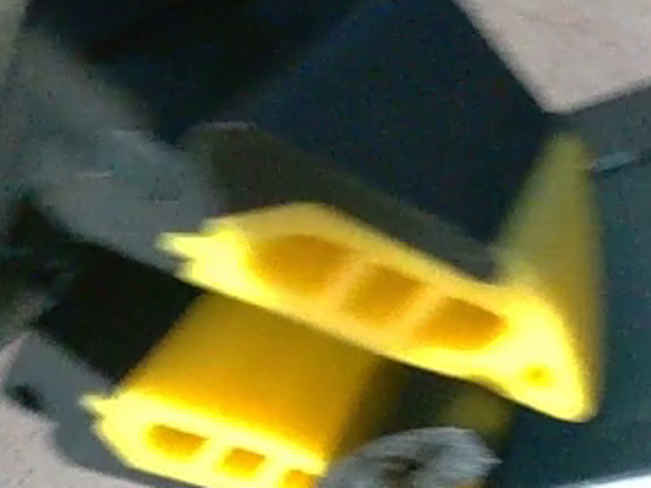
Which is nearer in depth, the spot at (28, 220) or the spot at (109, 299)? Answer in JSON.
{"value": "spot at (28, 220)"}
Of the two, the spot at (523, 292) and the spot at (380, 373), which is closest to the camera? Answer in JSON.
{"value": "spot at (523, 292)"}
Give me the direct distance from the spot at (428, 312) to the spot at (7, 143). In millimeters, please. Answer in JSON.
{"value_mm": 53}
If you measured straight from the spot at (109, 299) to the spot at (428, 170) with a ruler, what would you get? In millimeters, please. Answer in JSON.
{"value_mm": 66}
